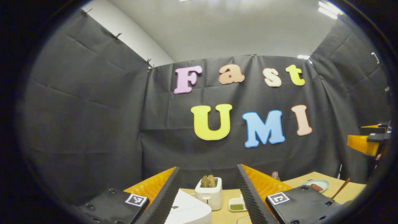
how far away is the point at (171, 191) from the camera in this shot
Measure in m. 0.100 m.
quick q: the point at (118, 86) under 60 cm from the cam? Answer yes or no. No.
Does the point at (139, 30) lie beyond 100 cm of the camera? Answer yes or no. Yes.
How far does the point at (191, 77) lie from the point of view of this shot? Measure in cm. 120.3 cm.
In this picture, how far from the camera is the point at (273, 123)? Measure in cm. 83.4 cm.
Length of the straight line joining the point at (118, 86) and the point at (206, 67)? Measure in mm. 896 mm.
